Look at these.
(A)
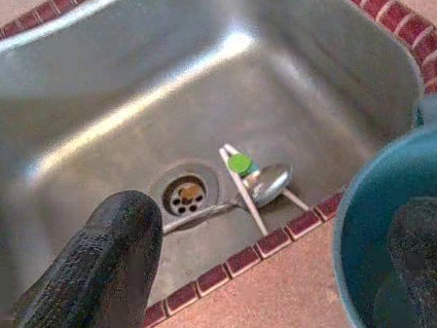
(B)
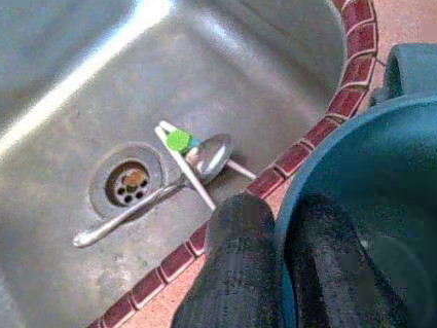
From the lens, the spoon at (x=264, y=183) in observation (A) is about 15.7 inches away.
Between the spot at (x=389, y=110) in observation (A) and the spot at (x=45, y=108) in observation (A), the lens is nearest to the spot at (x=389, y=110) in observation (A).
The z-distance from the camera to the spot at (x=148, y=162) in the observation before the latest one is 18.8 inches.
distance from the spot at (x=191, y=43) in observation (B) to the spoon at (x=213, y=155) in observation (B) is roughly 5.4 inches
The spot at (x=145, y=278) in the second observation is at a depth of 8.1 inches.
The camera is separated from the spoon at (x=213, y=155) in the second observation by 14.7 inches.
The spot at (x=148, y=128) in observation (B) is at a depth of 17.0 inches.
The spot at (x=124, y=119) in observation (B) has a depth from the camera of 17.4 inches.
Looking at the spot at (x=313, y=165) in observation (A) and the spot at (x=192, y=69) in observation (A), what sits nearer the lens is the spot at (x=313, y=165) in observation (A).
